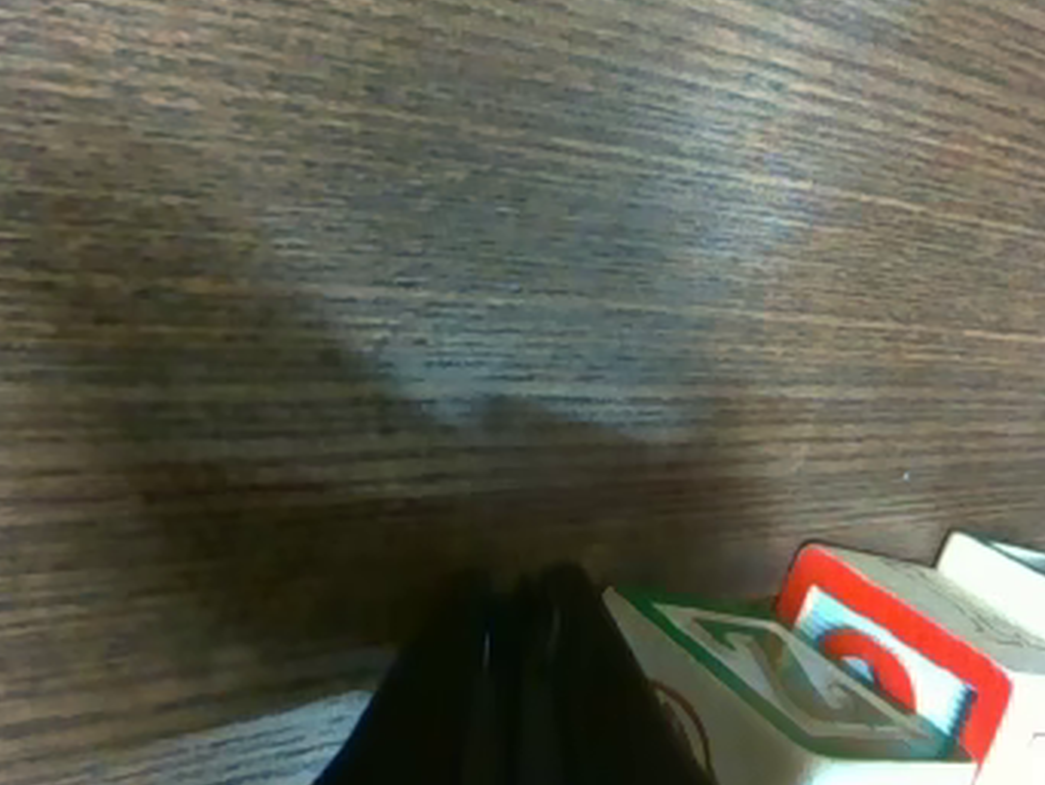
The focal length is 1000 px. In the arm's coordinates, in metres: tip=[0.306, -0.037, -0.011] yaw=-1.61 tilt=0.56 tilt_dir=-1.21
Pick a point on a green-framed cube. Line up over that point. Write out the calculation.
Green-framed cube: pixel (768, 697)
Spot straight below the gripper: (488, 589)
Offset right in the image: about 0.019 m
Offset up in the image: about -0.006 m
Image right, in the arm's axes = (cos(yaw), sin(yaw)) = (cos(-1.61), sin(-1.61)) = (-0.039, -0.999)
Image up, in the arm's axes = (-sin(yaw), cos(yaw)) = (0.999, -0.039)
Move = offset right * image right + offset up * image up = 0.019 * (-0.039, -0.999) + (-0.006) * (0.999, -0.039) = (-0.007, -0.019) m
New position = tip + move = (0.306, -0.037) + (-0.007, -0.019) = (0.299, -0.056) m
Length of the move = sqrt((-0.007)^2 + (-0.019)^2) = 0.02025 m
Lined up to begin with (within 0.02 m)? 0.02025 >= 0.02, so no
